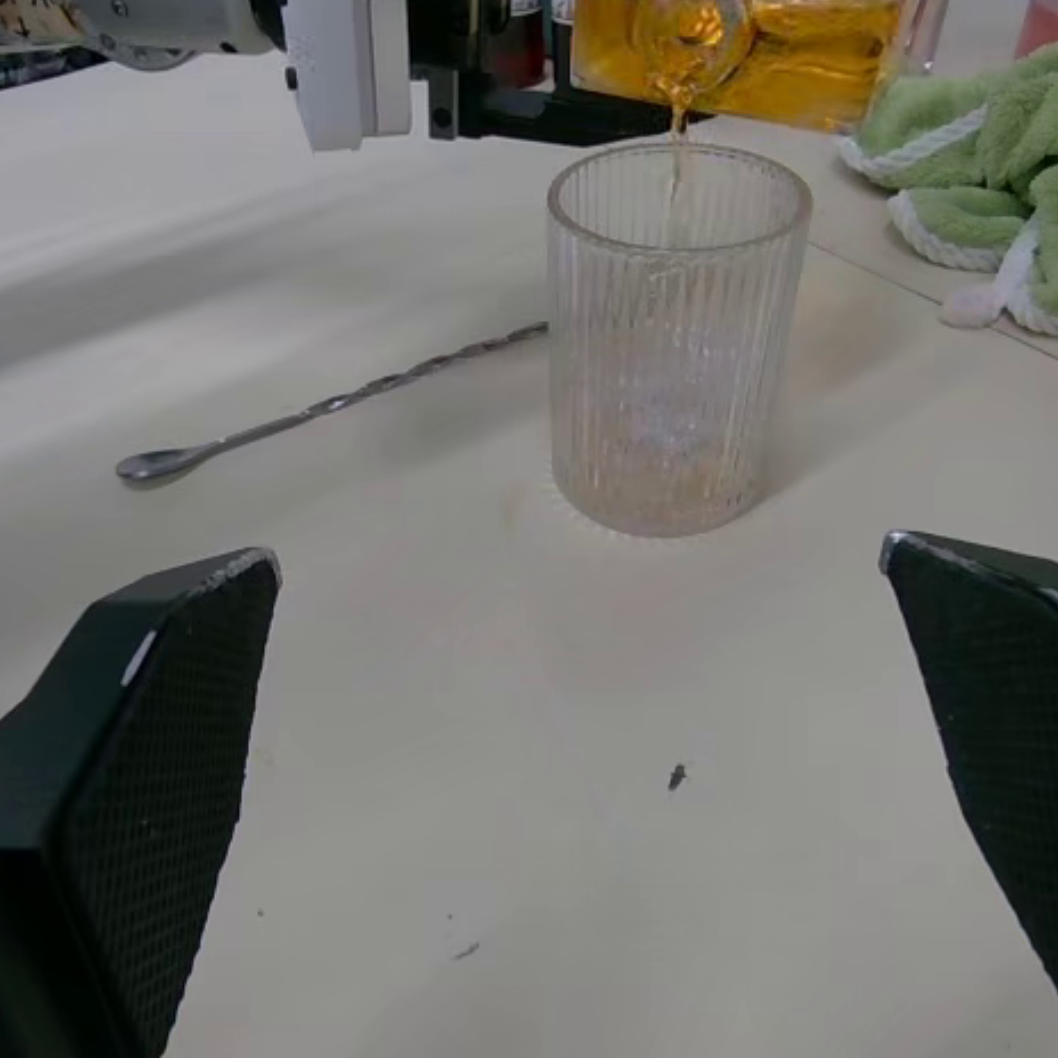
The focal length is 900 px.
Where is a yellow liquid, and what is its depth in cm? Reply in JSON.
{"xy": [808, 71], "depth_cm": 24.3}
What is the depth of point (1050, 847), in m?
0.075
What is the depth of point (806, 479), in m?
0.291
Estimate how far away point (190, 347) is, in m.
0.362
